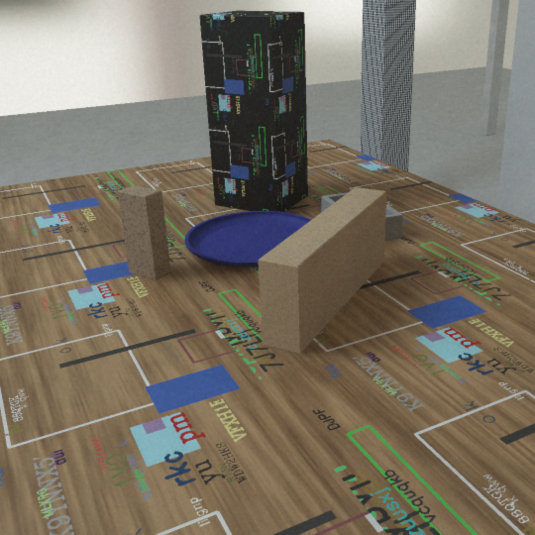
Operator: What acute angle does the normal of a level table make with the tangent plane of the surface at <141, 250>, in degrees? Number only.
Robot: 0
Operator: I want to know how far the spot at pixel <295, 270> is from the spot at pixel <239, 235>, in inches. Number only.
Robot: 10
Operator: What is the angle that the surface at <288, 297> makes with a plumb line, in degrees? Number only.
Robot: 0
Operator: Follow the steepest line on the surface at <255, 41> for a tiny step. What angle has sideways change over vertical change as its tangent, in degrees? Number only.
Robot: 0
